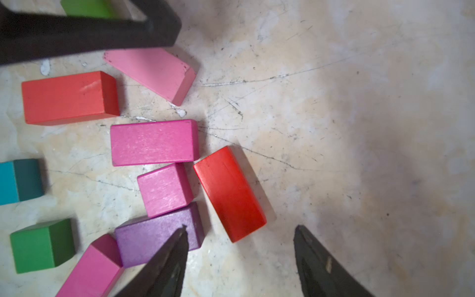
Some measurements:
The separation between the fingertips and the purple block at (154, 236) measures 7 cm.
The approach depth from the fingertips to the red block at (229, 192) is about 3 cm.
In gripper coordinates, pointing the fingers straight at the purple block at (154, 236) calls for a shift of 6 cm left and 2 cm down.
